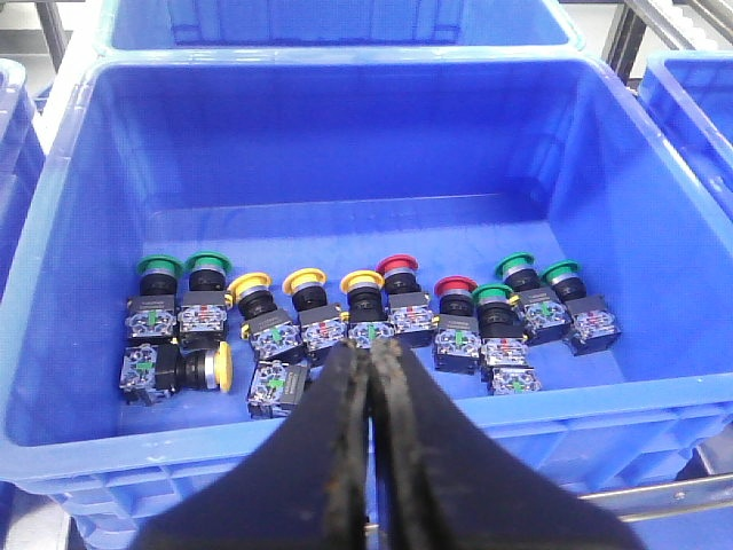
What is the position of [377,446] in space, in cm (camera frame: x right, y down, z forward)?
(0.2, 3.8, 11.0)

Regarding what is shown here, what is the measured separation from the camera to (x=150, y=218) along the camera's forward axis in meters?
0.533

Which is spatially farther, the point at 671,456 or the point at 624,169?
the point at 624,169

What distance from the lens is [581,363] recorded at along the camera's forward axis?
1.548ft

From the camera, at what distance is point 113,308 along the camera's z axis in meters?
0.413

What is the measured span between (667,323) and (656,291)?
2.5cm

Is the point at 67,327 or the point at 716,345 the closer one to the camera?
the point at 67,327

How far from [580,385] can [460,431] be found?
423mm

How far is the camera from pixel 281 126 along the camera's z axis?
491mm

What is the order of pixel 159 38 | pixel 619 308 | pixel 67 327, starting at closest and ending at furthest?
1. pixel 67 327
2. pixel 619 308
3. pixel 159 38

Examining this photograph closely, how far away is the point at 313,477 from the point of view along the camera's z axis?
0.065 meters

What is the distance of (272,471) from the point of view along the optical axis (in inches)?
2.62

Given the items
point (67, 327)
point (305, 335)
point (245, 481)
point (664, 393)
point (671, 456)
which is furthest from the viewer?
point (305, 335)

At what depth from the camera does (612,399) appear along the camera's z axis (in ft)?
0.919

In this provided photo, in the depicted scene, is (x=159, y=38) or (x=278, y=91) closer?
(x=278, y=91)

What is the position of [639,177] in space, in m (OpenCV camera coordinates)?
(0.207, -0.056, 0.432)

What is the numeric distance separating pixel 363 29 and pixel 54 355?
0.587 m

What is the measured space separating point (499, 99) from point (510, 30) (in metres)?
0.172

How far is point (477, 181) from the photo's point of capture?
0.581 metres

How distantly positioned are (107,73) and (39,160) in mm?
82

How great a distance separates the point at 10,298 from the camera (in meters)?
0.287

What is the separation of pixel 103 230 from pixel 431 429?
1.261 ft

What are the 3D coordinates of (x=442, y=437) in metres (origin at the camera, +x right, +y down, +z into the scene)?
(0.010, 0.025, 0.075)
